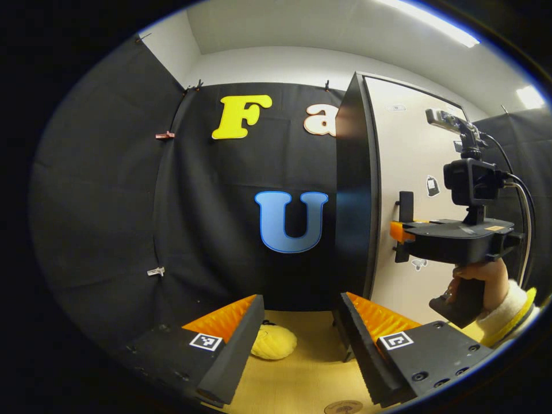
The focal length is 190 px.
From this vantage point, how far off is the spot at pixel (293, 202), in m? Approximately 0.810 meters.
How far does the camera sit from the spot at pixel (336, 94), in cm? It's about 89.1 centimeters away.
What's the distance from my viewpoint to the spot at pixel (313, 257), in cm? The spot at pixel (313, 257) sits about 79.2 centimeters away.
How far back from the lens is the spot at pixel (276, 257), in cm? The depth is 80.6 centimeters.
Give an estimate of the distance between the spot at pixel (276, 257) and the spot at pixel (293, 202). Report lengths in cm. That's roughly 29.4 centimeters.
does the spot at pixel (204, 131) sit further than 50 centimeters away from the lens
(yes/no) yes
